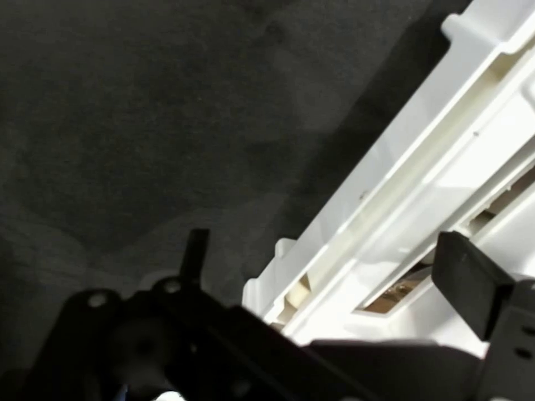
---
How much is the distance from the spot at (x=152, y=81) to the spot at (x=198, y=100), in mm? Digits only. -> 20
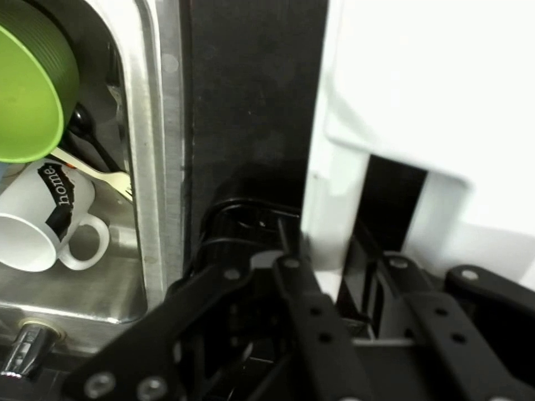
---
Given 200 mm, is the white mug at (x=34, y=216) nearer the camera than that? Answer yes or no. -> No
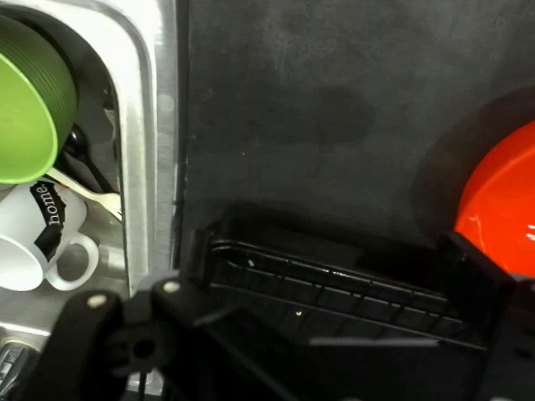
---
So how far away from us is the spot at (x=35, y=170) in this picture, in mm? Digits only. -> 354
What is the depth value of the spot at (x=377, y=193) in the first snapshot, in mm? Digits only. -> 152
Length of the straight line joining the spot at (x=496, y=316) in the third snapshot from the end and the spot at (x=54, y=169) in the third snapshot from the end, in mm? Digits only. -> 190
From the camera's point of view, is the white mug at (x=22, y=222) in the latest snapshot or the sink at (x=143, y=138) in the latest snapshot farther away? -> white mug
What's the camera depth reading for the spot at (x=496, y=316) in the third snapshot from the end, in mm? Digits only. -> 127
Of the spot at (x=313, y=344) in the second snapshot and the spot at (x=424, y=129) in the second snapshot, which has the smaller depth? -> spot at (x=313, y=344) in the second snapshot
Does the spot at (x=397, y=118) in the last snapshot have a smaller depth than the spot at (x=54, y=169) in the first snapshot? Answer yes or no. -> No
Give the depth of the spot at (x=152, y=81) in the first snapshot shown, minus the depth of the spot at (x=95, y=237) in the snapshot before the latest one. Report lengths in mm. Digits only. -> -338
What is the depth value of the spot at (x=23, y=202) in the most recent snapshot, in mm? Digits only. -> 426
